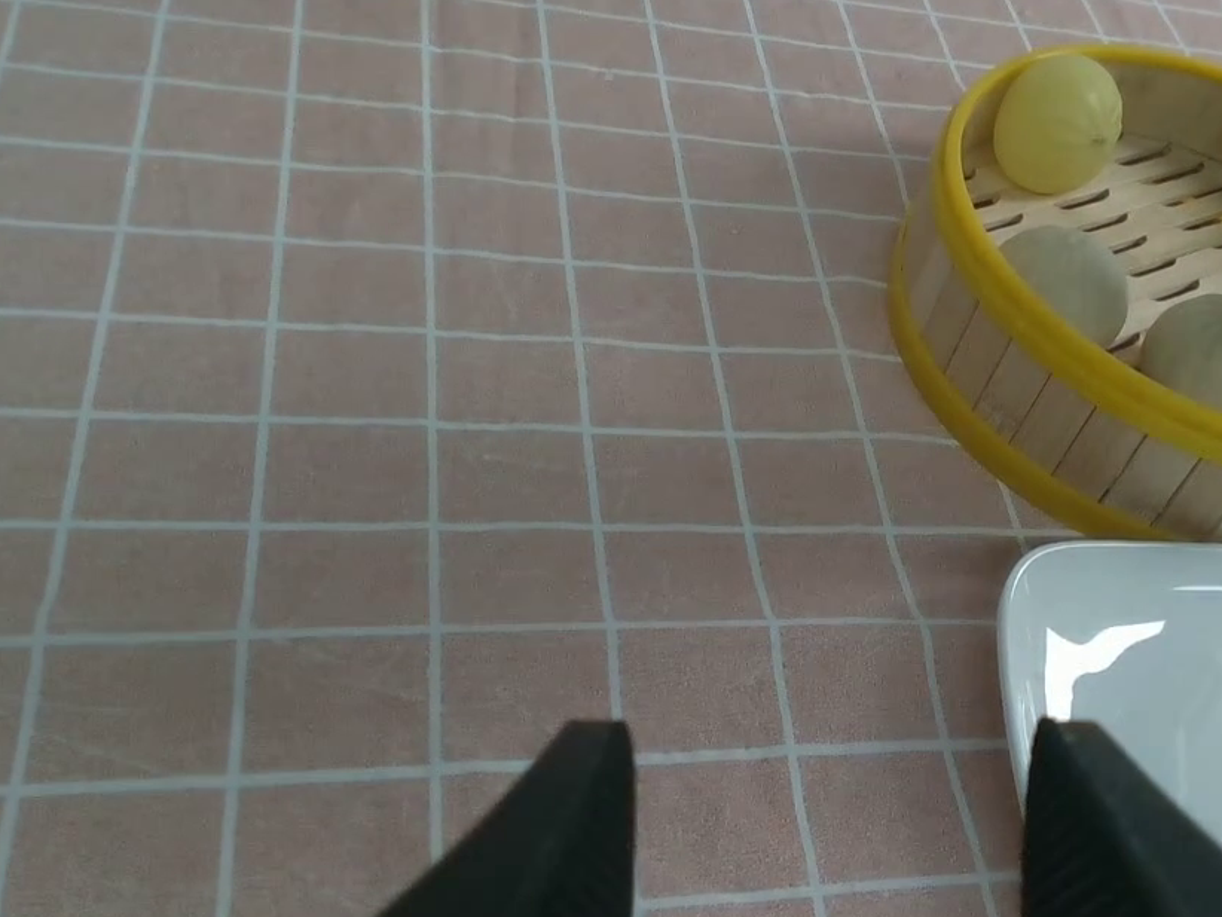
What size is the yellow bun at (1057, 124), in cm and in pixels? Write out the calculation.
Actual size ≈ 5.4 cm
Edge pixels: (1035, 192), (1081, 55)
Size in the image = √((1081 − 1035)² + (192 − 55)²) = 145 px
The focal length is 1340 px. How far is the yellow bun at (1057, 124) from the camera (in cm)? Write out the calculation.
Distance = focal length × actual size / size in the image = 1340 × 5.4 / 145 = 49.9 cm
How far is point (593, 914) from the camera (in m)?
0.10
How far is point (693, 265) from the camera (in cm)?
48.6
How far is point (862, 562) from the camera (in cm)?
42.0
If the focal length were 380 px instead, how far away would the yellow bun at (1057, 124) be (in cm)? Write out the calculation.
Distance = focal length × actual size / size in the image = 380 × 5.4 / 145 = 14.2 cm
